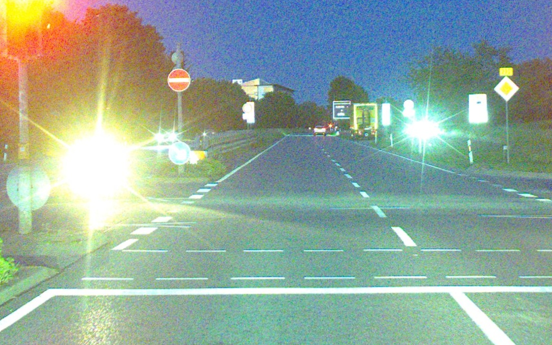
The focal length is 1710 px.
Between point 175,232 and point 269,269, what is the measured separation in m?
6.24

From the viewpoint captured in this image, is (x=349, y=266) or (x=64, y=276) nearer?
(x=64, y=276)

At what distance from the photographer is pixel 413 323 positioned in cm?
1286

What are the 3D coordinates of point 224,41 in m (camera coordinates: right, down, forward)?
(-1.37, -3.47, 45.51)

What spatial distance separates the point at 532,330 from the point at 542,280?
161 inches

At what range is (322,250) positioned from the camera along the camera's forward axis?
20337mm

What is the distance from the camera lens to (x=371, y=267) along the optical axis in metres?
17.9

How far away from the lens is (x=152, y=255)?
19.6 metres

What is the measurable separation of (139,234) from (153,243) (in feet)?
6.60

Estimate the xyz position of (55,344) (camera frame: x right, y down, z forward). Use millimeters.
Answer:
(-1496, 1158, 11633)

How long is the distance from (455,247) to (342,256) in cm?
191

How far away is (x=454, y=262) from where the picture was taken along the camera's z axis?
1846 centimetres

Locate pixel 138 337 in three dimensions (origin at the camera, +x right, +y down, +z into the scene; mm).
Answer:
(-966, 1148, 11994)

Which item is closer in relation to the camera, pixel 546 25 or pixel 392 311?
pixel 392 311

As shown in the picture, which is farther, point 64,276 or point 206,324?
point 64,276

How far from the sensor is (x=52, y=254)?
1926cm

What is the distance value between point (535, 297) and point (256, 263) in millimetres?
4276

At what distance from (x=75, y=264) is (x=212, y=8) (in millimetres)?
28011

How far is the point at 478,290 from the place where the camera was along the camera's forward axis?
1532 centimetres

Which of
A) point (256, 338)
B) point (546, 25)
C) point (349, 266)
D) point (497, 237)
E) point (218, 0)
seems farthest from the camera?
point (546, 25)

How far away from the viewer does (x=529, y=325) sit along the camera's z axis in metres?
12.7

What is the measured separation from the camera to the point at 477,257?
755 inches

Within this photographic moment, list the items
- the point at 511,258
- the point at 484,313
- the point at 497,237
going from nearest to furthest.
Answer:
1. the point at 484,313
2. the point at 511,258
3. the point at 497,237
